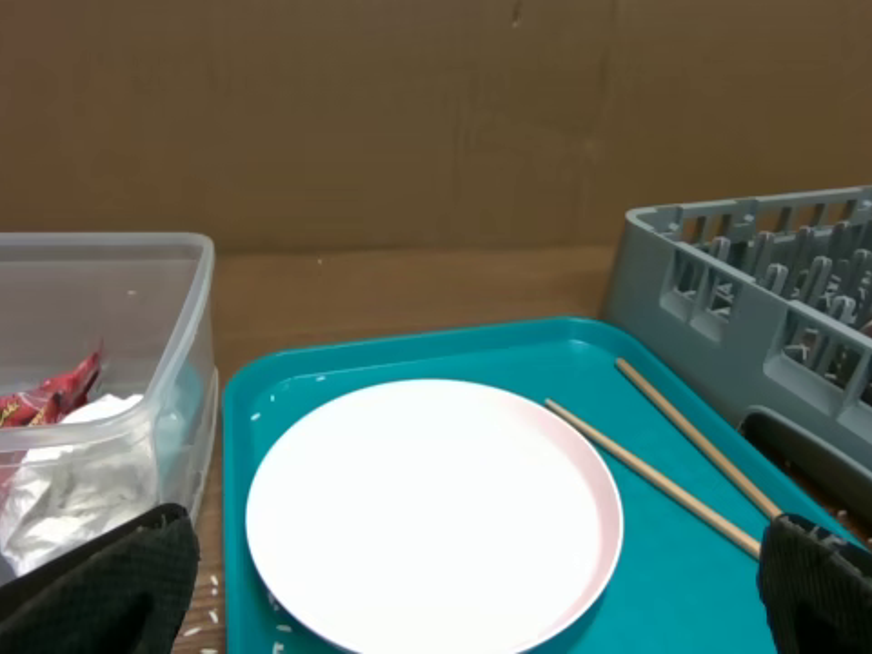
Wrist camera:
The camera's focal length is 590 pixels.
### Along the approach axis, how far is the plate at pixel (x=435, y=513) ahead of the jaws?
[a] 3.2 inches [b] 13.2 inches [c] 6.5 inches
[c]

### Would a move to the left bring the gripper in line with the plate at pixel (x=435, y=513)?
[a] No [b] Yes
[b]

